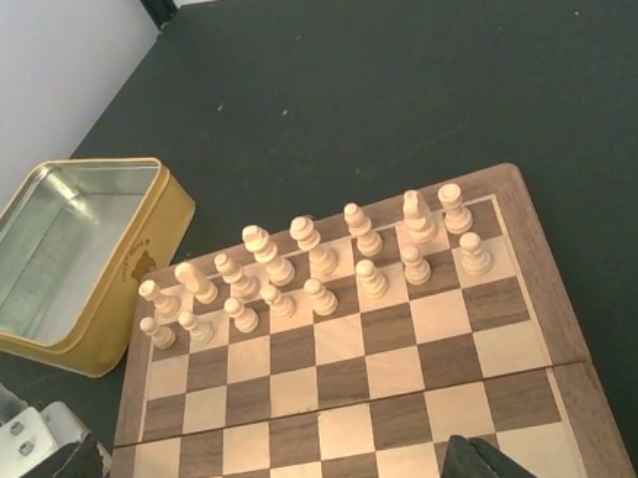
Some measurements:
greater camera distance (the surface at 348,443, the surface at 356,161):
surface at 356,161
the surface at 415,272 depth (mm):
349
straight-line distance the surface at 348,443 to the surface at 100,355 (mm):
217
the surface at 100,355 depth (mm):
421
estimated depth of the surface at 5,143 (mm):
654
